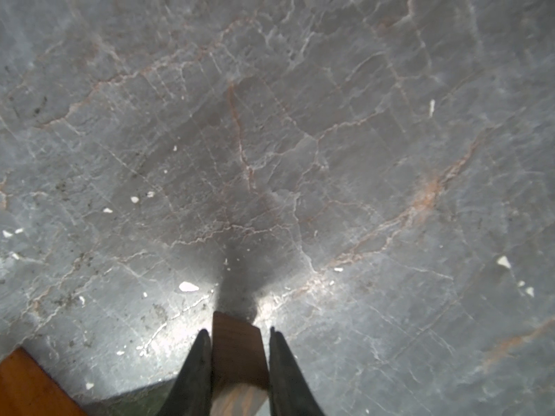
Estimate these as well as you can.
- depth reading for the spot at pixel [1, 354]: 100 mm.
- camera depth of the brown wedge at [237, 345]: 98 mm.
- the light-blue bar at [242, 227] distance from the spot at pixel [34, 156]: Not in frame.
